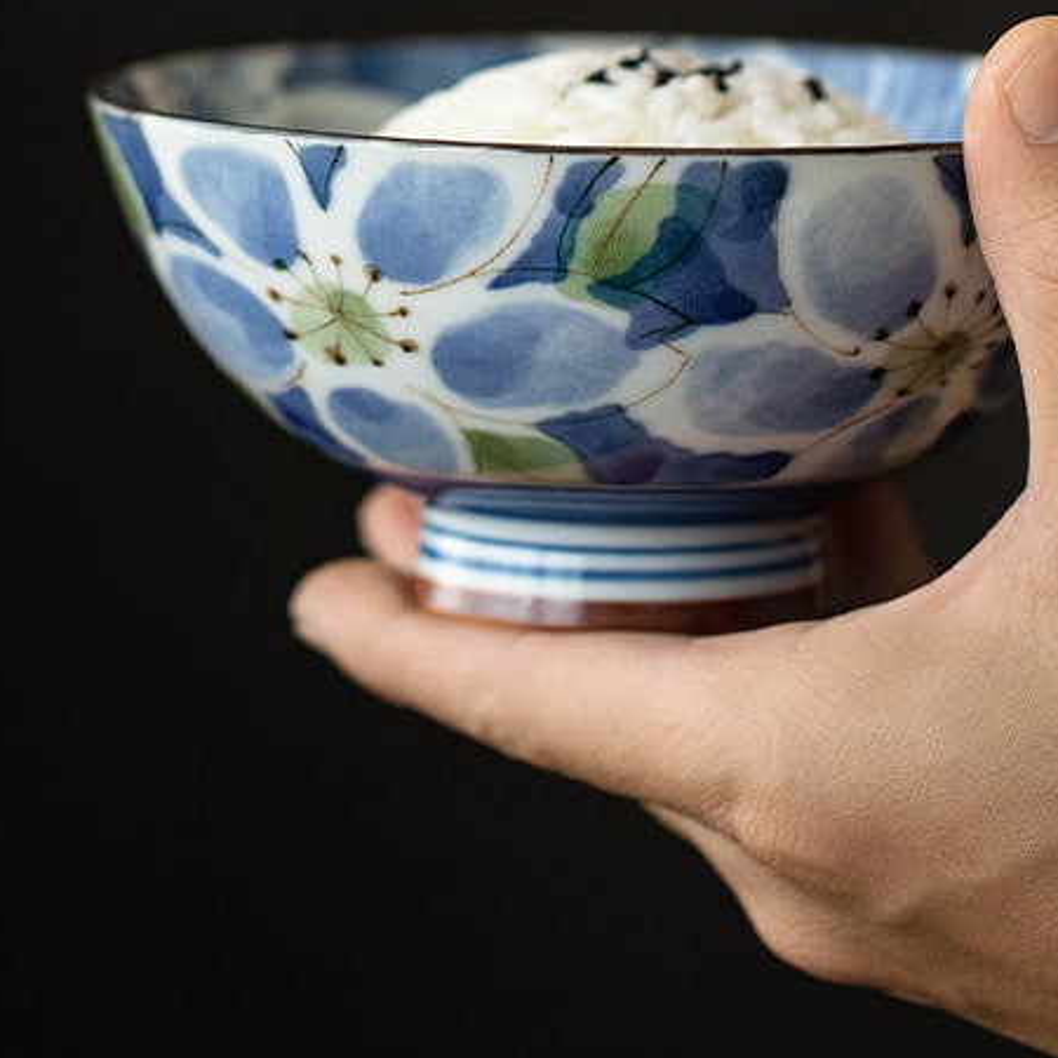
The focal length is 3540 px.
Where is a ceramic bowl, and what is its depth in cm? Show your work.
Pixel: (567, 316)
Endpoints: (125, 212), (1000, 400)
Apparent size = sqrt((1000 - 125)^2 + (400 - 212)^2) = 895 px
True size ≈ 9.2 cm
Depth = focal length * true size / apparent size = 3540 * 9.2 / 895 = 36.4 cm
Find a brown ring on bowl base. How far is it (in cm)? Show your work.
Pixel: (617, 614)
Endpoints: (410, 591), (814, 614)
Apparent size = sqrt((814 - 410)^2 + (614 - 591)^2) = 405 px
True size ≈ 4.5 cm
Depth = focal length * true size / apparent size = 3540 * 4.5 / 405 = 39.3 cm
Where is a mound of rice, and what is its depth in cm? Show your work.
Pixel: (643, 102)
Endpoints: (398, 111), (901, 135)
Apparent size = sqrt((901 - 398)^2 + (135 - 111)^2) = 504 px
True size ≈ 5.5 cm
Depth = focal length * true size / apparent size = 3540 * 5.5 / 504 = 38.6 cm
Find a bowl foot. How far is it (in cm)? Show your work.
Pixel: (617, 560)
Endpoints: (419, 556), (819, 565)
Apparent size = sqrt((819 - 419)^2 + (565 - 556)^2) = 400 px
True size ≈ 4.4 cm
Depth = focal length * true size / apparent size = 3540 * 4.4 / 400 = 38.9 cm
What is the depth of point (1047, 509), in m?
0.354
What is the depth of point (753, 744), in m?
0.369
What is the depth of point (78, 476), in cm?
62.2
